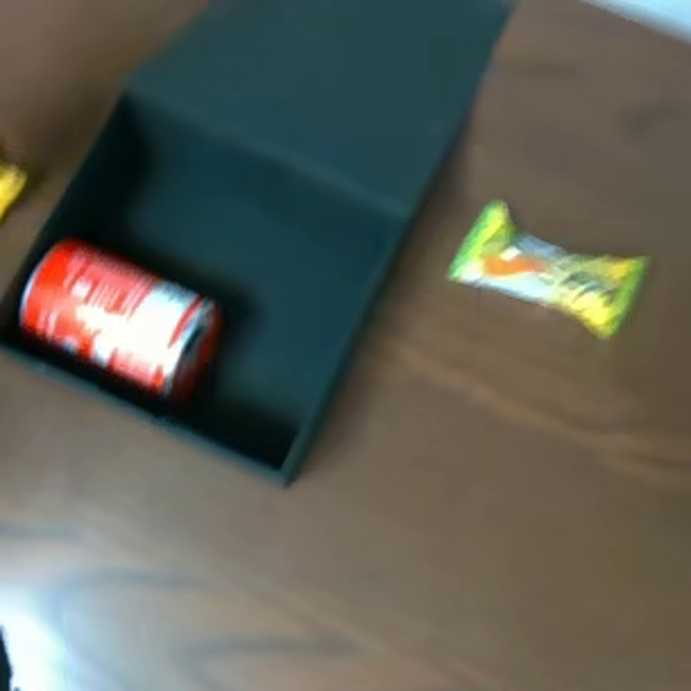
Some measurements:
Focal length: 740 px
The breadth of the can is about 0.064 metres.
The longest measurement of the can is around 0.118 metres.
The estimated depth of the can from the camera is 0.438 metres.
